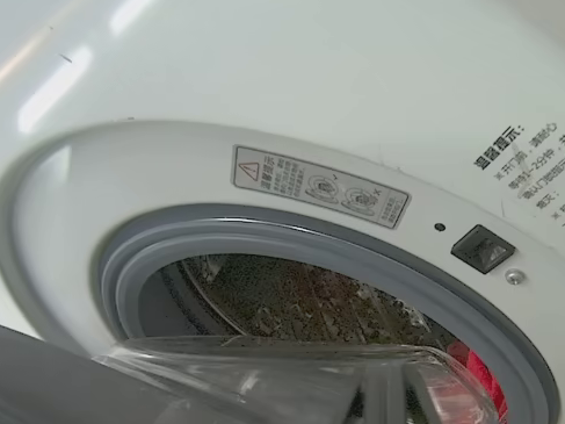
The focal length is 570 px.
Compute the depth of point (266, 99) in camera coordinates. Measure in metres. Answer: Approximately 0.196 metres.
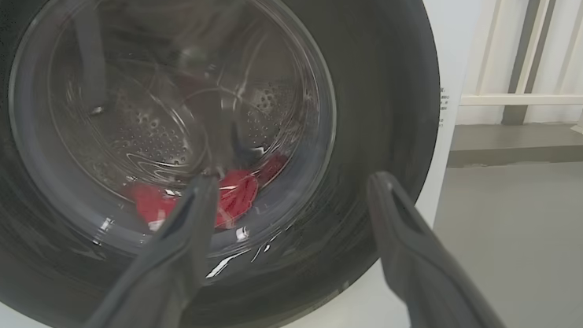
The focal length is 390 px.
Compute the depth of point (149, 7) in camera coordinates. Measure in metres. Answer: Approximately 0.321 metres.
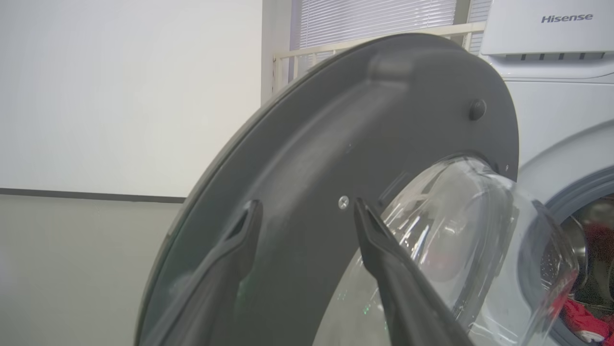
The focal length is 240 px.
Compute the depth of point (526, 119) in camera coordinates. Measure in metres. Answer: Approximately 0.312 metres.
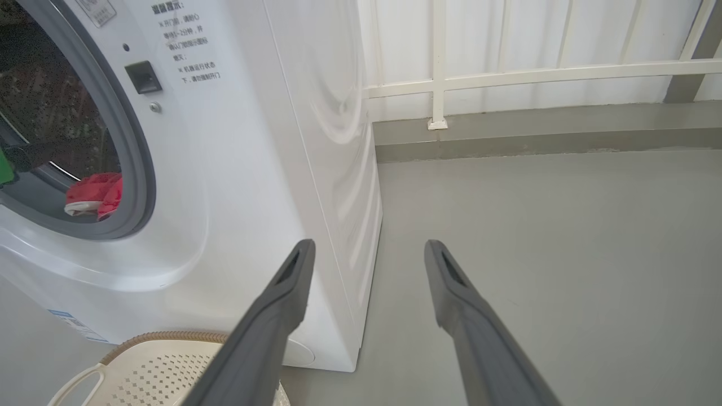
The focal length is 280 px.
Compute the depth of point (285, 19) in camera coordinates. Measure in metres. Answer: Approximately 0.201 metres.
